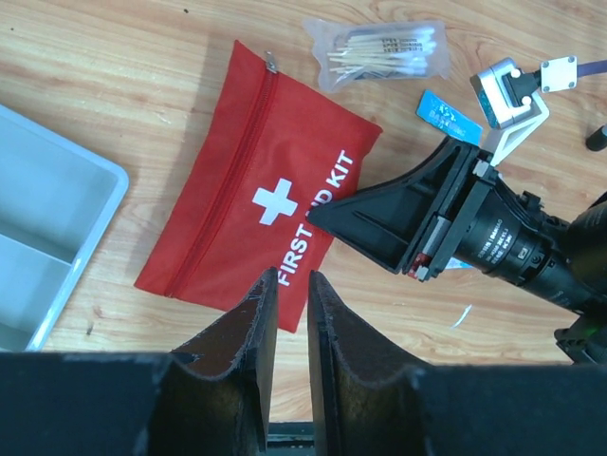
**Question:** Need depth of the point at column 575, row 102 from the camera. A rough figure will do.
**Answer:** ~439 millimetres

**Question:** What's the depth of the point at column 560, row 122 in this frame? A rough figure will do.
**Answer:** ~435 millimetres

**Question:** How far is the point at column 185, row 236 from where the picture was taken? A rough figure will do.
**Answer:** ~290 millimetres

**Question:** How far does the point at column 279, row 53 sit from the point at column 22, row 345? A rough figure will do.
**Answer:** ~282 millimetres

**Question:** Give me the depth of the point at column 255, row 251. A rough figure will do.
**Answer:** ~301 millimetres

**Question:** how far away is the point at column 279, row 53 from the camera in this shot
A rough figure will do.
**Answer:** ~327 millimetres

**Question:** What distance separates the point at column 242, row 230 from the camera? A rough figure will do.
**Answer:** ~294 millimetres

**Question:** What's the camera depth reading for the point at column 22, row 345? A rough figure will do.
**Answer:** ~269 millimetres

